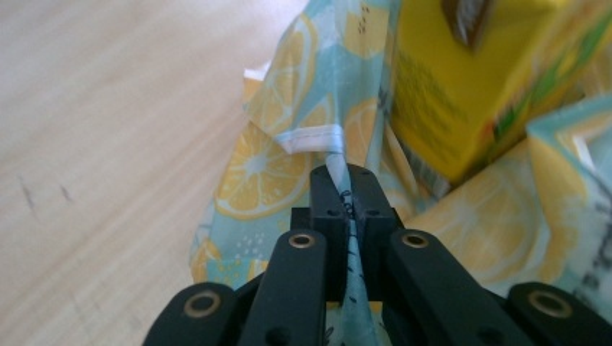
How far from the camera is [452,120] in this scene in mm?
109

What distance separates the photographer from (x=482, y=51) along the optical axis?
0.082 metres

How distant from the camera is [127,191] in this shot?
0.189m

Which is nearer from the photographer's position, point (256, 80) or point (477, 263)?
point (477, 263)

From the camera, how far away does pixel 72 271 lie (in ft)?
0.565

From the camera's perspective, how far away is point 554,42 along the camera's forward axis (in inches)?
3.06

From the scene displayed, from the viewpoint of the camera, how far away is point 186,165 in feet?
0.624

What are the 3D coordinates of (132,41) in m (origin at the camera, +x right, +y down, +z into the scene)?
(-0.142, -0.108, 0.253)

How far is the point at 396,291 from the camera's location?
2.70 inches

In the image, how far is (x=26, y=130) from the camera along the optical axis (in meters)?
0.228

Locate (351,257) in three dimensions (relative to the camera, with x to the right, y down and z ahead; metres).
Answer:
(0.012, 0.022, 0.083)

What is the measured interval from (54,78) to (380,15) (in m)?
0.262

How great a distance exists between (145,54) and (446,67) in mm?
232

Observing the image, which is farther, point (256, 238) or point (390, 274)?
point (256, 238)

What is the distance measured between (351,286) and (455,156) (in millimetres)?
71

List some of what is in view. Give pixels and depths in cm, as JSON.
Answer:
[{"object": "yellow carton", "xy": [477, 80], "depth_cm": 9.0}, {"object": "cloth", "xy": [318, 136], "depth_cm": 10.9}]

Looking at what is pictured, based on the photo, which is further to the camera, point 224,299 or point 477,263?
point 477,263

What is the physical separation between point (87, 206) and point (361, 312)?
18.6cm
